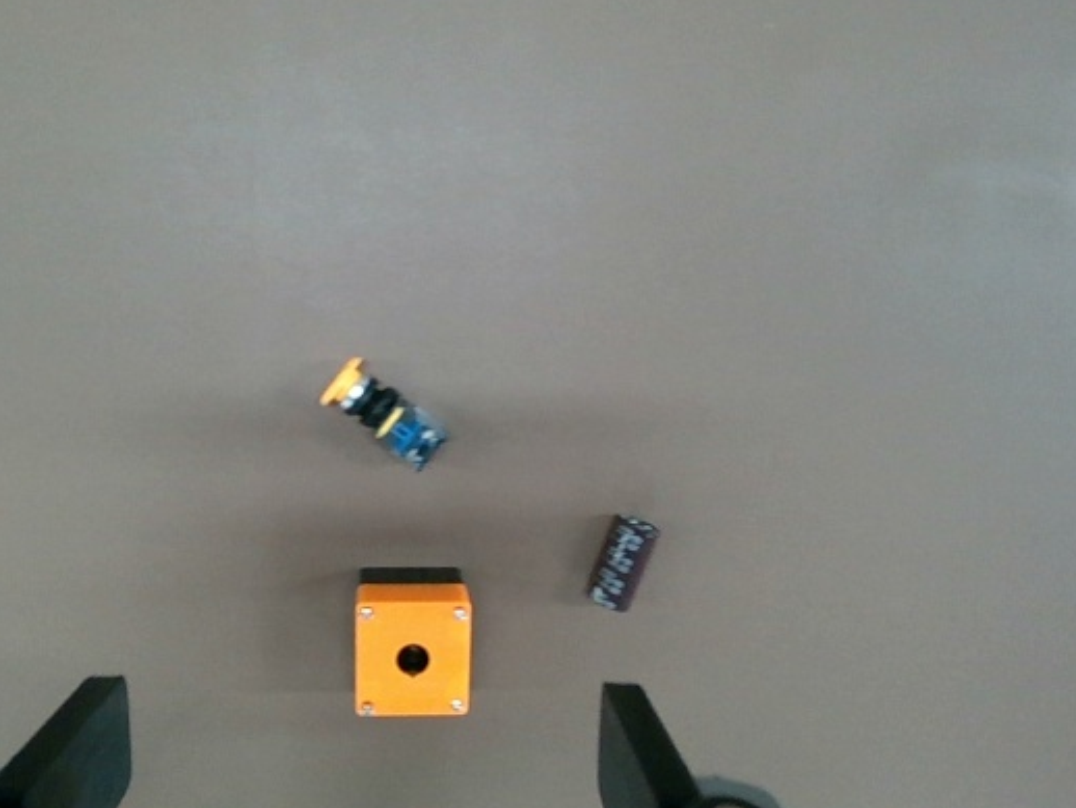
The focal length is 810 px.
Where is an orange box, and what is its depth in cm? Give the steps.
Pixel: (412, 613)
Endpoints: (414, 570), (414, 715)
Span in the image = 715 − 570 = 145 px
Actual span ≈ 9.3 cm
Distance from the camera = focal length × actual span ÷ span in the image = 810 × 9.3 ÷ 145 = 52.0 cm
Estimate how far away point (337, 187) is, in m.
0.519
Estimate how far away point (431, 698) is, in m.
0.515
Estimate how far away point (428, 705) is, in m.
0.516
